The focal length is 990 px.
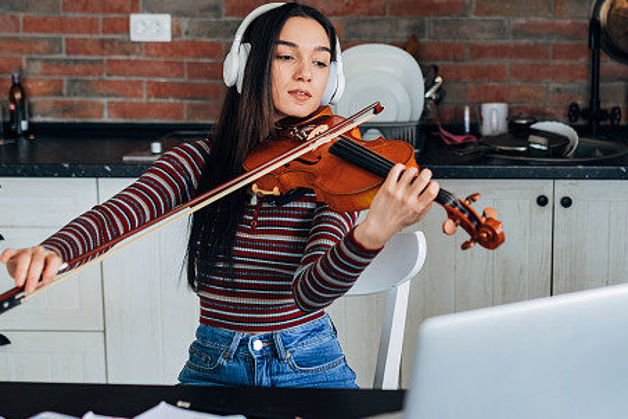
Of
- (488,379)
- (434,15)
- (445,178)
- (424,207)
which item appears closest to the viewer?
(488,379)

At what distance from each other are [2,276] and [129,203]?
1232mm

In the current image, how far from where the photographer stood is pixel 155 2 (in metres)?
3.17

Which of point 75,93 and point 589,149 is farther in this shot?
point 75,93

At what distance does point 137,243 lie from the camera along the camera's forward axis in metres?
2.71

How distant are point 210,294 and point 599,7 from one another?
71.1 inches

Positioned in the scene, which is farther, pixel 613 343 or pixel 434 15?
pixel 434 15

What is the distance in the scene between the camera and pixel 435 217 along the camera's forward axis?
8.67 ft

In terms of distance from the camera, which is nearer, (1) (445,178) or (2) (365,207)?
(2) (365,207)

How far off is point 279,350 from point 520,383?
79 cm

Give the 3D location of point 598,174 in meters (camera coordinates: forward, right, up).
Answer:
(2.54, 0.74, 0.09)

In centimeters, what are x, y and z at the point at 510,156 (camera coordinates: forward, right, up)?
(265, 53, 14)

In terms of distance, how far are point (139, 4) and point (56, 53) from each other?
315mm

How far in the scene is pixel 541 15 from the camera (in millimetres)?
3026

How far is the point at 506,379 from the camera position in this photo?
916 millimetres

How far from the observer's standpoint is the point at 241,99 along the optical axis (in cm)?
168

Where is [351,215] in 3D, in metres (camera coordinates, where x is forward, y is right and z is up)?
(1.69, 0.06, -0.01)

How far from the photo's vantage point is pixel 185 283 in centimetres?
267

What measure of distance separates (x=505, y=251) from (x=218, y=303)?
115 centimetres

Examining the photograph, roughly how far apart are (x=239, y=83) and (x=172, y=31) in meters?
1.56

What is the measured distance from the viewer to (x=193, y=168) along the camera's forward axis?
1772mm

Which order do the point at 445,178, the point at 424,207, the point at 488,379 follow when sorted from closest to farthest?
1. the point at 488,379
2. the point at 424,207
3. the point at 445,178

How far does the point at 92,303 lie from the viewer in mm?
2784
